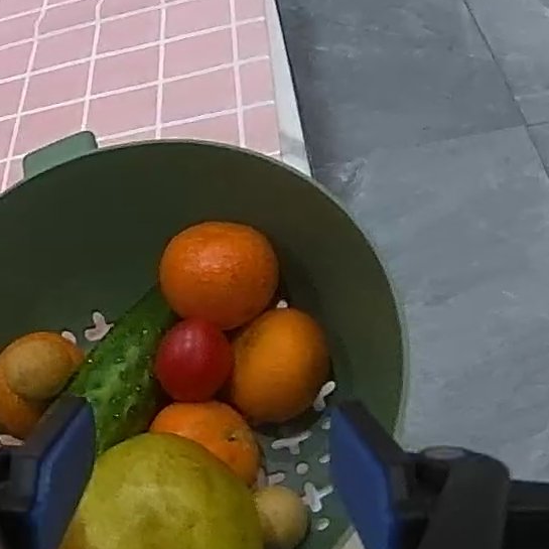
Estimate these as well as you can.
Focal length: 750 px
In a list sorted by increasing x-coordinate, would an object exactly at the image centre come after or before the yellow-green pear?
after
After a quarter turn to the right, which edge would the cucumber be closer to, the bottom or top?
top
